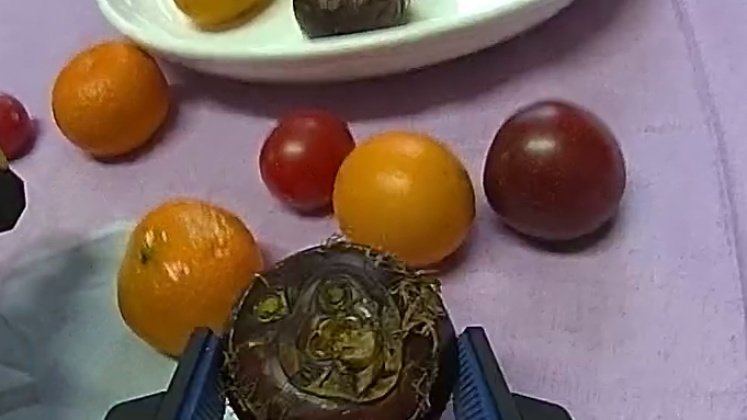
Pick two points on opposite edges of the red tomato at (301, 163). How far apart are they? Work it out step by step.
Real span ≈ 3.1 cm
Endpoints: (285, 203), (322, 111)
Span in pixels = √((322 - 285)² + (203 - 111)²) = 99 px
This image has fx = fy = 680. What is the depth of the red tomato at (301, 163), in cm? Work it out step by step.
Depth = focal length · real span / span in pixels = 680 · 3.1 / 99 = 21.3 cm
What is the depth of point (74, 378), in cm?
19.0
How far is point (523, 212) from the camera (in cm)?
17.3
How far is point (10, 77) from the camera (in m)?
0.321
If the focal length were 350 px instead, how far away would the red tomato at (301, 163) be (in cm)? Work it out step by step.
Depth = focal length · real span / span in pixels = 350 · 3.1 / 99 = 11.0 cm
